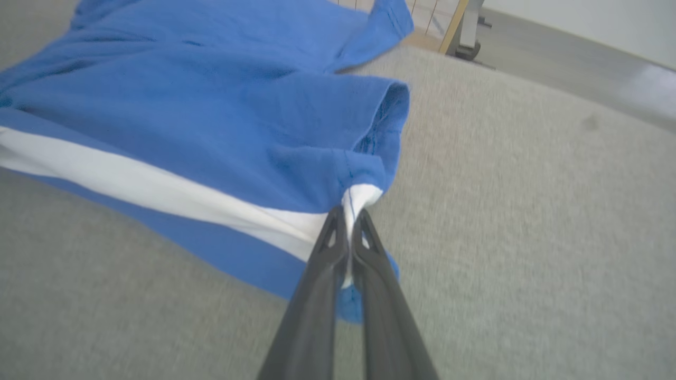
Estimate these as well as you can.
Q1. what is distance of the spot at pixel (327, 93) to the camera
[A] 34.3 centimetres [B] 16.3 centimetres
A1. [B]

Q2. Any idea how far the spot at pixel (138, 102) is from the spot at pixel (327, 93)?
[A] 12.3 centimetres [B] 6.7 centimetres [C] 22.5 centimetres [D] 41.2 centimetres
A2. [A]

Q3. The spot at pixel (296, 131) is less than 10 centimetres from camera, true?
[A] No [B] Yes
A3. [A]

